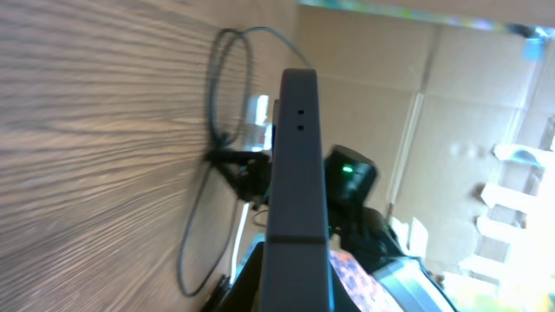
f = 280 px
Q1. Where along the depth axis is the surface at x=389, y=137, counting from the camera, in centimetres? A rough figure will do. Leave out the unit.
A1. 94

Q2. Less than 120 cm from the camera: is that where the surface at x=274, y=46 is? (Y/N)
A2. Y

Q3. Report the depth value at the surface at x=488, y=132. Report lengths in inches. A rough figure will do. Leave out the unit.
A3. 35

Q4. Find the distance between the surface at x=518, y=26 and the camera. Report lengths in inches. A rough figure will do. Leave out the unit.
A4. 33

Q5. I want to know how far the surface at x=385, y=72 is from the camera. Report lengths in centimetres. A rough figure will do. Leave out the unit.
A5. 91

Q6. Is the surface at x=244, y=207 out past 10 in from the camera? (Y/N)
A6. Y

